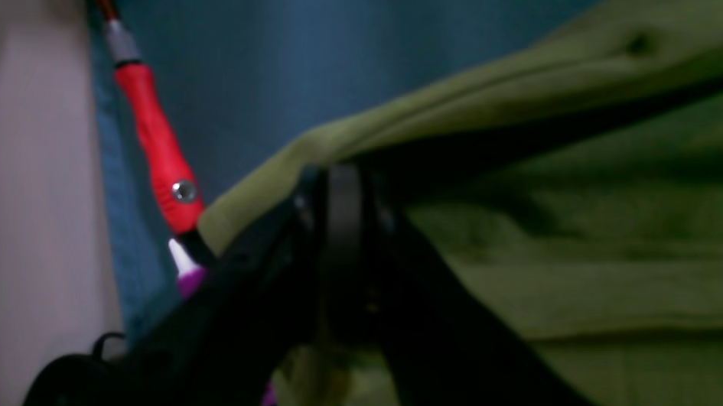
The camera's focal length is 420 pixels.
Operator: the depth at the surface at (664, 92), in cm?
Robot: 11.8 centimetres
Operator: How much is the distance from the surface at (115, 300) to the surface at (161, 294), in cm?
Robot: 3.6 centimetres
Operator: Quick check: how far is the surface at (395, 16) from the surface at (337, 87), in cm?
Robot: 3.4 centimetres
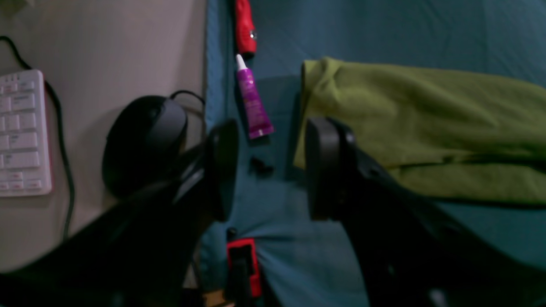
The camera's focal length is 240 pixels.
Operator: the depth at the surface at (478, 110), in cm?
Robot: 23.2 centimetres
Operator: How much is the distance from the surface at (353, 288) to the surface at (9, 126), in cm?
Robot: 37.4 centimetres
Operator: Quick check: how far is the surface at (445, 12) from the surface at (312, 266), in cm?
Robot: 30.9 centimetres
